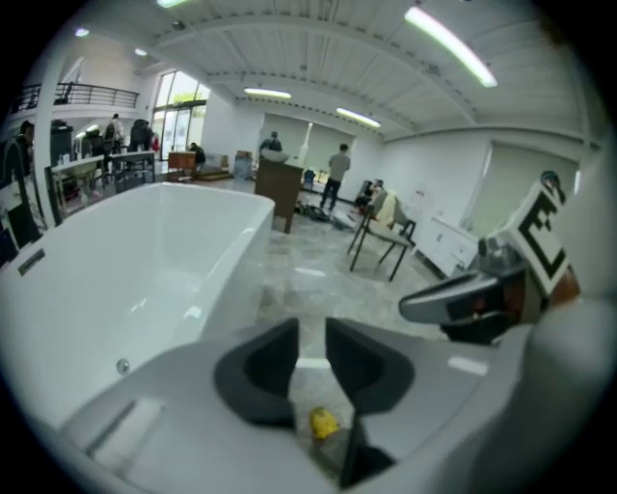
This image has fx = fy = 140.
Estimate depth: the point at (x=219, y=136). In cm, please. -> 397.0
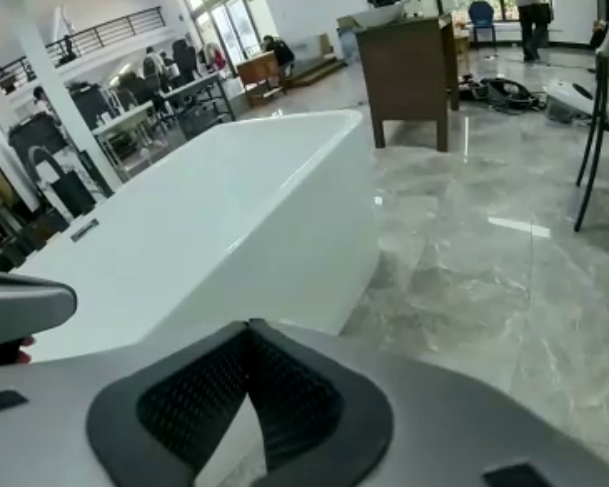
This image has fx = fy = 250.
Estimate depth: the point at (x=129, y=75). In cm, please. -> 277.0
